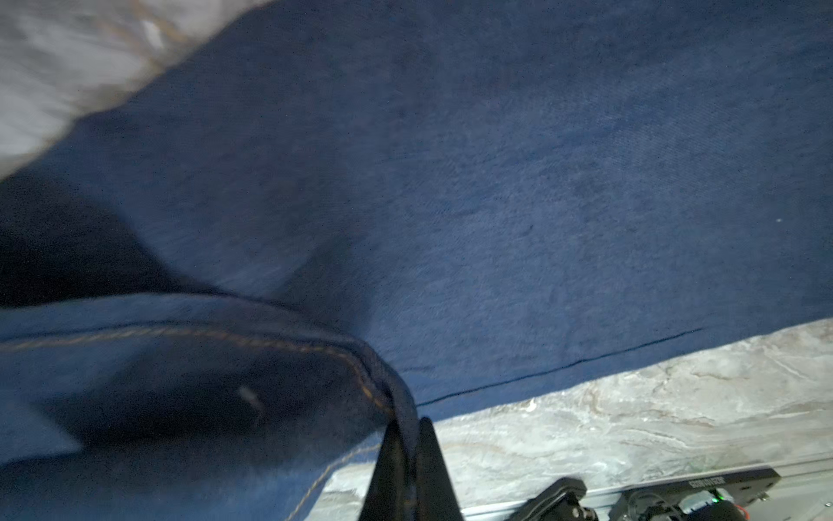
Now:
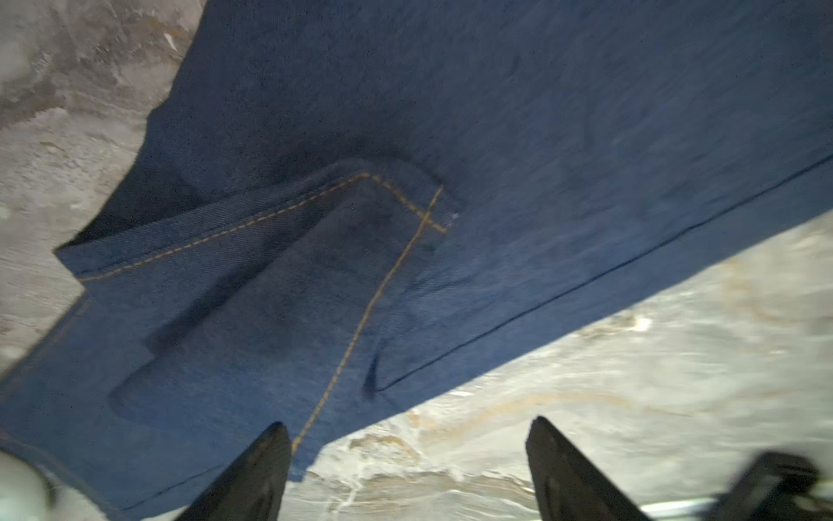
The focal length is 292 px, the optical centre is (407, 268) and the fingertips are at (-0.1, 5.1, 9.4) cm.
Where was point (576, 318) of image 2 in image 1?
[495, 400]
